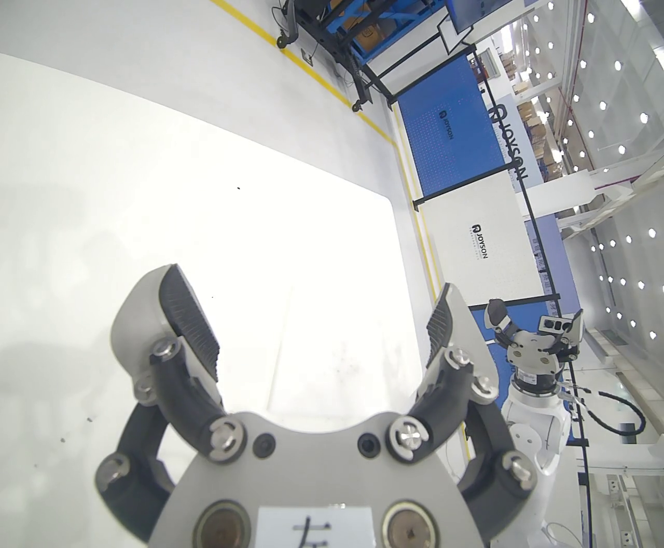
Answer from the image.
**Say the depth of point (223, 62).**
Around 130.0 centimetres

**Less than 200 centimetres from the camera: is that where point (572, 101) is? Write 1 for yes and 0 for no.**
0

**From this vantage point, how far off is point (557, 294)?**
Around 227.5 centimetres

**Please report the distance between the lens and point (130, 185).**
Around 25.7 centimetres

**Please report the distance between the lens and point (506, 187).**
Around 248.5 centimetres

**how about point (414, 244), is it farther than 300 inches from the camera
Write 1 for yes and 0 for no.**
0

